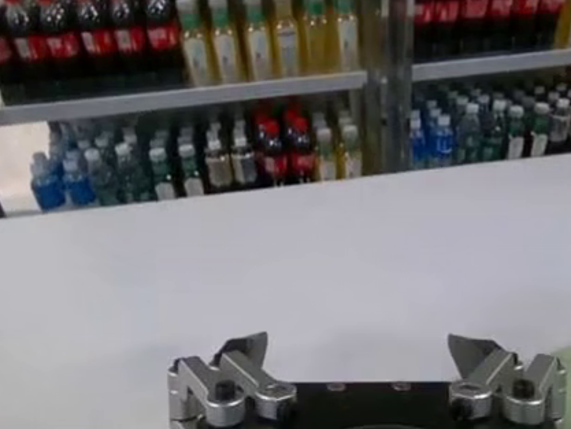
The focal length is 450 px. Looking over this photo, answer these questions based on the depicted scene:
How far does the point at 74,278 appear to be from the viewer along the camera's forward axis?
1.285ft

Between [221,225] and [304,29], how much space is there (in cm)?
80.0

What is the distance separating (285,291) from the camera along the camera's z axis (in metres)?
0.349

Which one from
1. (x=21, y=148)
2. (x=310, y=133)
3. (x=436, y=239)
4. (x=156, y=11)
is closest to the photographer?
(x=436, y=239)

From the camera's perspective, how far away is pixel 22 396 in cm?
29.4

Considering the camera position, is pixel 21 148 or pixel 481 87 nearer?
pixel 481 87

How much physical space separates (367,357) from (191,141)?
1041mm

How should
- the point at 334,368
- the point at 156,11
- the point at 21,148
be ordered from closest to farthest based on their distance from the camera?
the point at 334,368 → the point at 156,11 → the point at 21,148

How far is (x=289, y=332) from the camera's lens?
312 mm

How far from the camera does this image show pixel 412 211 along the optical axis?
0.422 m

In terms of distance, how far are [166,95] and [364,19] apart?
0.500 metres

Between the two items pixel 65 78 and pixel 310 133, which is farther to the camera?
pixel 310 133

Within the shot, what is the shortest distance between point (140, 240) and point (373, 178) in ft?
0.791

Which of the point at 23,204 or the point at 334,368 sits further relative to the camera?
the point at 23,204

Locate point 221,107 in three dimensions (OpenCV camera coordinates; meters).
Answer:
(-0.184, -0.312, 1.364)

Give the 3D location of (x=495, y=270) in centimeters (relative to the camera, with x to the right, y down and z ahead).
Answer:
(16.6, 4.4, 34.0)

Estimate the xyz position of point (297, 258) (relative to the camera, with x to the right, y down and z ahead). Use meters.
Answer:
(0.011, 0.037, 0.382)

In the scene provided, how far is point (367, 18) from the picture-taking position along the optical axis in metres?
1.061

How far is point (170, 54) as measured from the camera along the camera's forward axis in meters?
1.088

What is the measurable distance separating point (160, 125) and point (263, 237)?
104.0cm

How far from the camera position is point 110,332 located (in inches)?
13.14

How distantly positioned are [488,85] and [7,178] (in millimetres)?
1676

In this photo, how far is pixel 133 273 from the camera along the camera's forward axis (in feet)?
1.274
